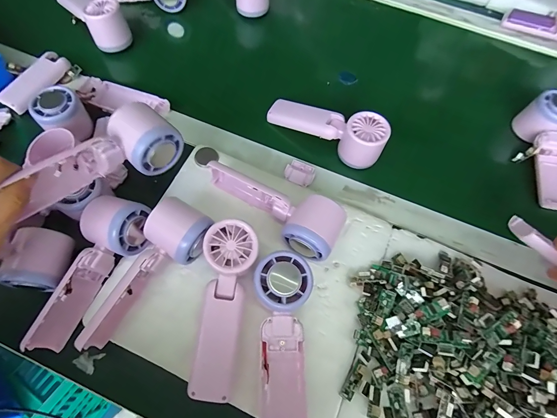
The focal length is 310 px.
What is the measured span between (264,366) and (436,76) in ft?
2.436

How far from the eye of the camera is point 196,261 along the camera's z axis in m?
0.339

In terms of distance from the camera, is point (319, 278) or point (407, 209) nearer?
point (319, 278)

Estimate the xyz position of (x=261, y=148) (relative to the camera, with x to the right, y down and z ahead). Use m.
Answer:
(-0.024, -0.082, 0.430)

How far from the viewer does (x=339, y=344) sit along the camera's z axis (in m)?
0.324

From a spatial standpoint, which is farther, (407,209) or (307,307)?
(407,209)

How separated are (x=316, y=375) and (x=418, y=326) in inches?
4.35

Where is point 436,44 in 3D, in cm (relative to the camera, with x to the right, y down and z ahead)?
(35.4, -36.8, 72.8)

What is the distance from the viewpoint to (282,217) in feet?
1.134

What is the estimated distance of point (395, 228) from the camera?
1.284 ft

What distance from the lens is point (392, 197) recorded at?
42.3 centimetres

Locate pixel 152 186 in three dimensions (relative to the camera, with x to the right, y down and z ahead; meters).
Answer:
(-0.173, -0.030, 0.420)

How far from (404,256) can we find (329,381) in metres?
0.160

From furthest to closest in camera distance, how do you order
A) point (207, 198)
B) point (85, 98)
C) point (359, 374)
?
point (85, 98)
point (207, 198)
point (359, 374)

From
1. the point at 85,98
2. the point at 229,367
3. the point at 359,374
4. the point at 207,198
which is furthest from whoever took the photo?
the point at 85,98

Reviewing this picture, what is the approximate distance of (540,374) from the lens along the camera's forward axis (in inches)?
11.09

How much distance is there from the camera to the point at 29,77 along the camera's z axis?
1.361ft

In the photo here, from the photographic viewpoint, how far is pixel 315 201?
13.19 inches

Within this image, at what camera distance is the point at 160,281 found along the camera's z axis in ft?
1.086

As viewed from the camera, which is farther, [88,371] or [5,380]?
[5,380]

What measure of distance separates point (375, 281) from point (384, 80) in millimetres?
618

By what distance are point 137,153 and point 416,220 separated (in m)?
0.340

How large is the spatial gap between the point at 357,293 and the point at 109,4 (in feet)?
1.686
